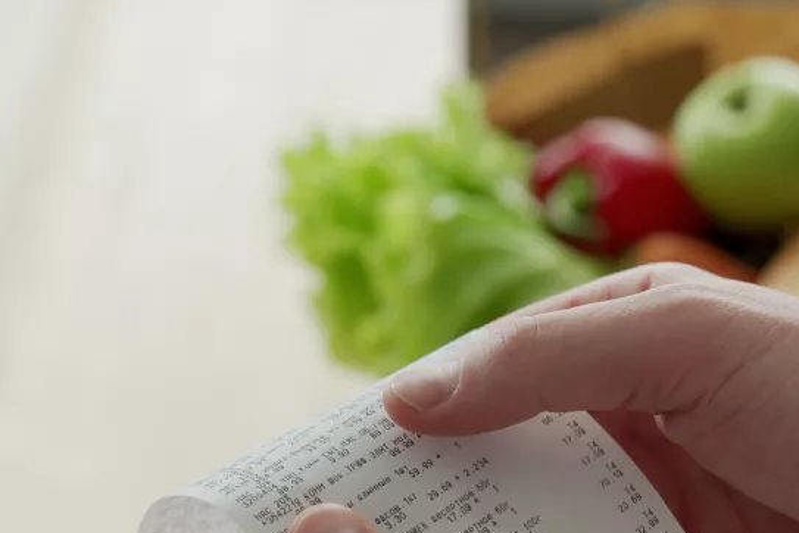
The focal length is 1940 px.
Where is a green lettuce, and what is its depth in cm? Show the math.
Position in the image: (423, 234)
Opposite edges: (293, 246), (596, 264)
Apparent span = sqrt((596 - 293)^2 + (264 - 246)^2) = 304 px
Actual span: about 13.4 cm
Distance = focal length * actual span / apparent span = 1940 * 13.4 / 304 = 85.5 cm
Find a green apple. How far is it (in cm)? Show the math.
Position in the image: (760, 143)
Opposite edges: (724, 224), (793, 62)
Apparent span = sqrt((793 - 724)^2 + (224 - 62)^2) = 176 px
Actual span: about 8.2 cm
Distance = focal length * actual span / apparent span = 1940 * 8.2 / 176 = 90.4 cm
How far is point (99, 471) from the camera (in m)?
0.769
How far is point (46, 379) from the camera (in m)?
0.803
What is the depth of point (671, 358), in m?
0.581
